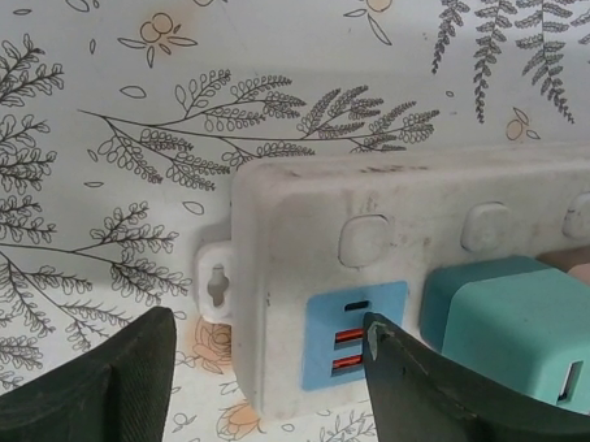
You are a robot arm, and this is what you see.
Question: On screen, must the blue outlet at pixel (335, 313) move down or up to reach the power strip?
Answer: up

Question: Is the blue outlet right or left of the gripper's fingertips from this viewpoint?
Answer: right

Question: With the gripper held fixed, is a leftward move what the power strip needs to line up with it?
Answer: yep

